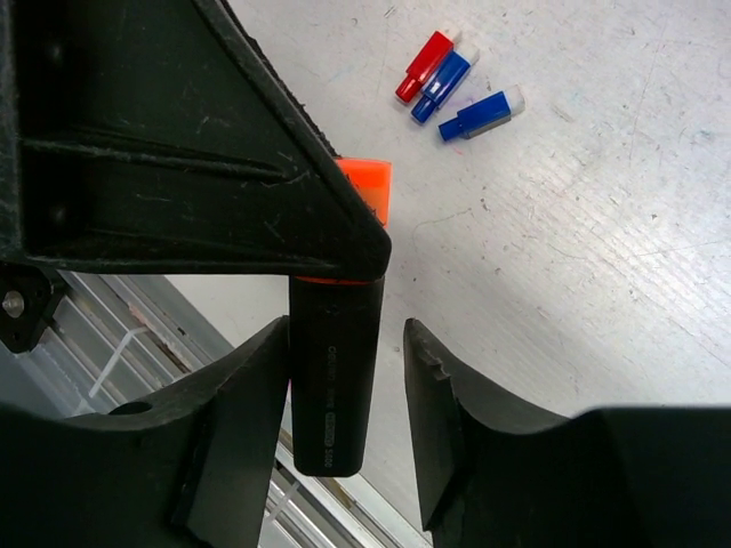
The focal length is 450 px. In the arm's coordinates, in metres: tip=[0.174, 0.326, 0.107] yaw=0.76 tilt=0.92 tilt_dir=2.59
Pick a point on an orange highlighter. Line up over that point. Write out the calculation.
Orange highlighter: pixel (334, 313)
Going straight down, the gripper lands at: (346, 330)
Offset right in the image ≈ 0.003 m
Offset up in the image ≈ 0.008 m
Image right, in the arm's axes = (cos(yaw), sin(yaw)) = (cos(0.76), sin(0.76)) = (0.725, 0.689)
Image up, in the arm's axes = (-sin(yaw), cos(yaw)) = (-0.689, 0.725)
Move = offset right × image right + offset up × image up = 0.003 × (0.725, 0.689) + 0.008 × (-0.689, 0.725) = (-0.003, 0.008) m
Goal = tip + move = (0.174, 0.326) + (-0.003, 0.008) = (0.171, 0.334) m
Distance to move = √((-0.003)² + 0.008²) = 0.009 m
Lined up already (within 0.02 m)? 0.009 < 0.02, so yes
